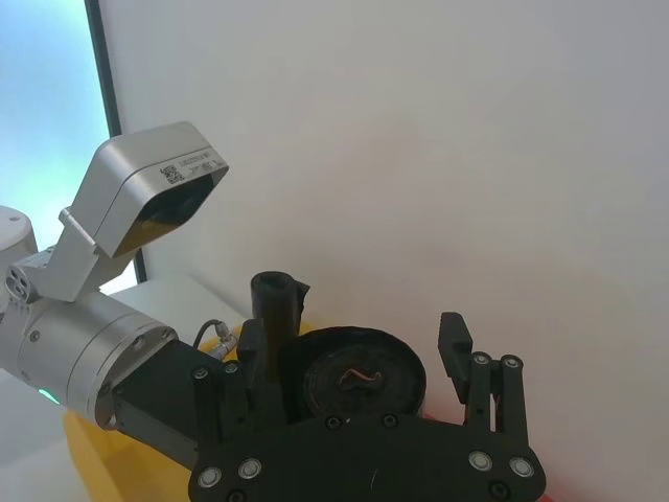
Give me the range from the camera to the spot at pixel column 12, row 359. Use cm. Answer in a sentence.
The spot at pixel column 12, row 359 lies at roughly 17.9 cm from the camera.
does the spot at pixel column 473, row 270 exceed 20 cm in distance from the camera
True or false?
true
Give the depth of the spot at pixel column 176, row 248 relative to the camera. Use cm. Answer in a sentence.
Looking through the camera, the spot at pixel column 176, row 248 is about 67.5 cm away.
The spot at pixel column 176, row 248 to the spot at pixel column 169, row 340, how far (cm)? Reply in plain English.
Straight-line distance, the spot at pixel column 176, row 248 to the spot at pixel column 169, row 340: 51.5 cm.
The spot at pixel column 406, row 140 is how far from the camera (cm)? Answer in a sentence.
Measured from the camera, the spot at pixel column 406, row 140 is 32.7 cm away.
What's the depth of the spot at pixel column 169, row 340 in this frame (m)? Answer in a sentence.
The camera sees the spot at pixel column 169, row 340 at a depth of 0.197 m.
